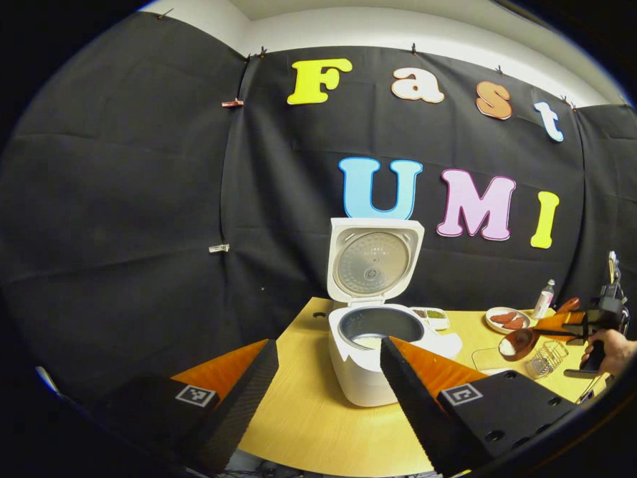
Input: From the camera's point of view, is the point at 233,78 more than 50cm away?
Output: Yes.
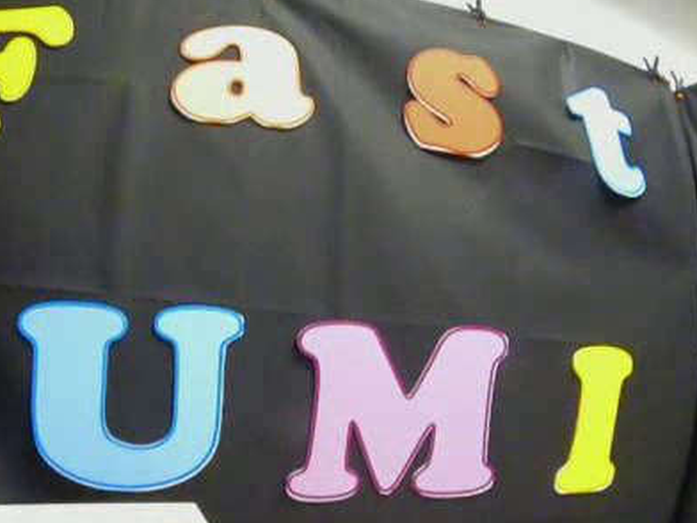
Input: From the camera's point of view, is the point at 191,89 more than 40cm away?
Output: Yes.
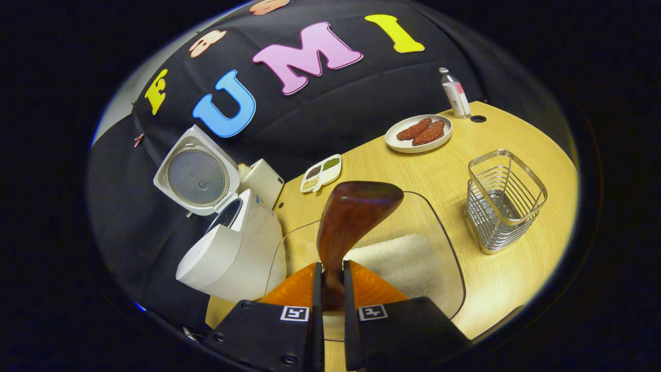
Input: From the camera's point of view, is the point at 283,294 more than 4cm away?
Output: Yes.
